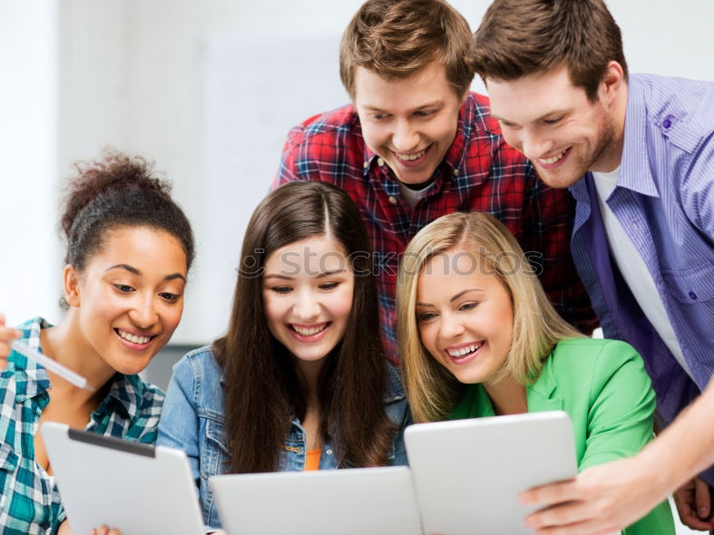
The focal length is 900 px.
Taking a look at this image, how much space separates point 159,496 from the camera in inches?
53.4

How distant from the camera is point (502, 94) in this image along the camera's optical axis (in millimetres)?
1649

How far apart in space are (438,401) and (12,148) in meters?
2.48

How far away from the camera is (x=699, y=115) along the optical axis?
156 centimetres

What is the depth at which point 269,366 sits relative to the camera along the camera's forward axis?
1.94 meters

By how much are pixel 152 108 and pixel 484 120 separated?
2194mm

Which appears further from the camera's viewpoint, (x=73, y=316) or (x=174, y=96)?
(x=174, y=96)

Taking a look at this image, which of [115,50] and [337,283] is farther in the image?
[115,50]

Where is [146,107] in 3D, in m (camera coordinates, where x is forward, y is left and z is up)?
(4.02, 0.93, 0.71)

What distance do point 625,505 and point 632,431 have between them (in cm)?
47

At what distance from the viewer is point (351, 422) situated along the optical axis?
190 cm

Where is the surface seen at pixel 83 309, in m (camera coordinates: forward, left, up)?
(1.91, 0.57, -0.09)

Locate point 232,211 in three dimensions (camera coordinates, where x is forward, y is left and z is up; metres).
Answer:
(3.93, 0.54, 0.24)

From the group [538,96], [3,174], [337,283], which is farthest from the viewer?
[3,174]

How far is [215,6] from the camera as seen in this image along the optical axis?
4.00 m

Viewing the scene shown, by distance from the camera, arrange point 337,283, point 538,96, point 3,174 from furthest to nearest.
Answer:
point 3,174, point 337,283, point 538,96

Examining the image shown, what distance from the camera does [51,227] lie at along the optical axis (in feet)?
12.0

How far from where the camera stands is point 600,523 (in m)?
1.23

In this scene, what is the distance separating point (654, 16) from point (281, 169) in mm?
2077

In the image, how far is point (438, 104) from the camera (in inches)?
78.1

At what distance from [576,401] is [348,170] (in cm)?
84

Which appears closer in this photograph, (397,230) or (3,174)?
(397,230)

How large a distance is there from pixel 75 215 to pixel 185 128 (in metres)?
2.02
